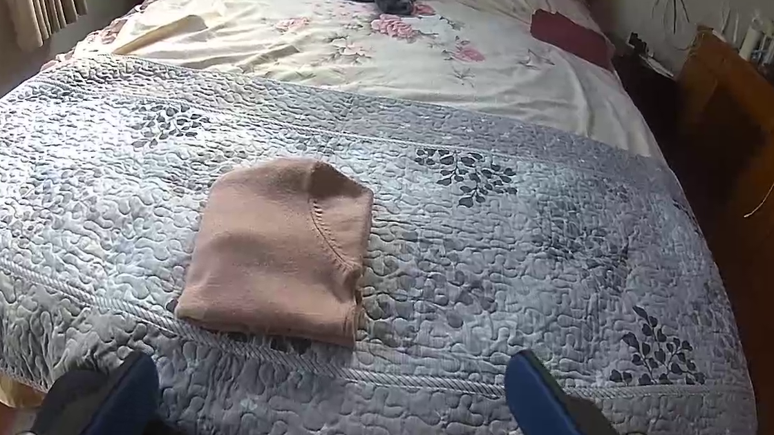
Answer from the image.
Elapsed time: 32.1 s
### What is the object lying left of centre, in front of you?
It is a folded pink knitted garment that looks like a sweater.

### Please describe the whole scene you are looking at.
You are looking down at a bed in a sunlit room, with a grey-blue quilted cover printed with dark leaves laid across it. A neatly folded pink knit garment rests on the cover, and a pale sheet with pink flowers shows beyond it. Wooden furniture stands along the right side, and two dark gripper fingers reach in from the bottom edge.

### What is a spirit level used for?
A spirit level is used to check whether a surface is perfectly horizontal or vertical.

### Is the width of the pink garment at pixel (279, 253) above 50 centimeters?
No

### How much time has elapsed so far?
32.1 seconds

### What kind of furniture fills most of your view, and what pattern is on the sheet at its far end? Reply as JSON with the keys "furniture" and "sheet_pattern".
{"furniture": "bed", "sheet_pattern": "floral"}

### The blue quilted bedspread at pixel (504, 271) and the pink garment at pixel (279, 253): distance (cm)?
32.1

